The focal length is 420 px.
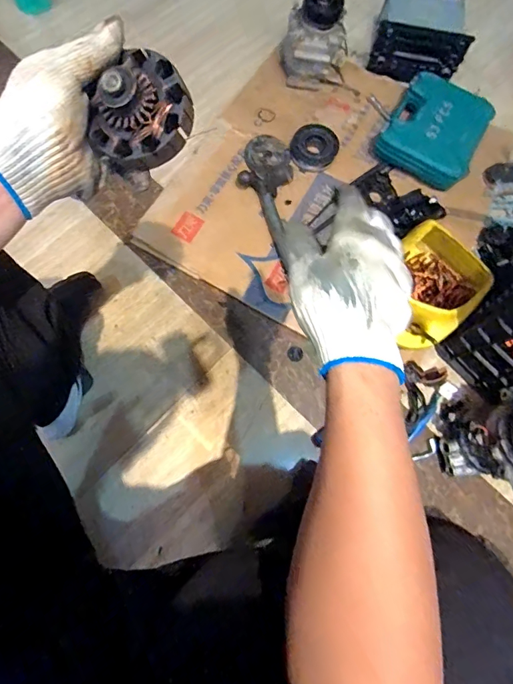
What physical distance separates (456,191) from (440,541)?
859mm

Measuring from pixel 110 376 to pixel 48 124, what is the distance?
0.594 metres

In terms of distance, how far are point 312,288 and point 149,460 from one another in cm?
57.5

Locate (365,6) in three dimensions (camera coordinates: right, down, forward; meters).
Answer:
(0.305, -0.940, 1.126)

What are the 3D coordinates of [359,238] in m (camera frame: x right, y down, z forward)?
(0.075, -0.076, 0.306)

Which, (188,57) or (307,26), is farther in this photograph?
(188,57)

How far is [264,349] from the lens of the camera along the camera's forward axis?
0.828 metres

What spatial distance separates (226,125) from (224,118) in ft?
0.081

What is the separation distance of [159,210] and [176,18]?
2.090ft

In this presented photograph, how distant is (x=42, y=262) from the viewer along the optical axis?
0.831 metres

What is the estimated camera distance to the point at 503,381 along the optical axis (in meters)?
0.785

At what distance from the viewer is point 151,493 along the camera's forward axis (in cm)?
75.4

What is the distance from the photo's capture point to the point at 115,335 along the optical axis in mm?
812

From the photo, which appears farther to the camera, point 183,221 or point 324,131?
point 324,131

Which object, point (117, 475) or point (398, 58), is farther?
point (398, 58)

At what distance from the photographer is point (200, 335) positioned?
826mm

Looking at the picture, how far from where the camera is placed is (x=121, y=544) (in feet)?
2.369

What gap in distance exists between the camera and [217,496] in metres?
0.760

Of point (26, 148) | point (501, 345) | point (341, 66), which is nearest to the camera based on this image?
point (26, 148)

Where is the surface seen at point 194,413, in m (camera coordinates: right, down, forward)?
(-0.118, 0.131, 0.791)

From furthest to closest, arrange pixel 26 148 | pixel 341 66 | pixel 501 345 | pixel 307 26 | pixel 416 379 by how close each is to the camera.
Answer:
pixel 341 66 > pixel 307 26 > pixel 416 379 > pixel 501 345 > pixel 26 148

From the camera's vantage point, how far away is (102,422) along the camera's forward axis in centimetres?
76.9

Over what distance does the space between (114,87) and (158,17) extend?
108.0 centimetres
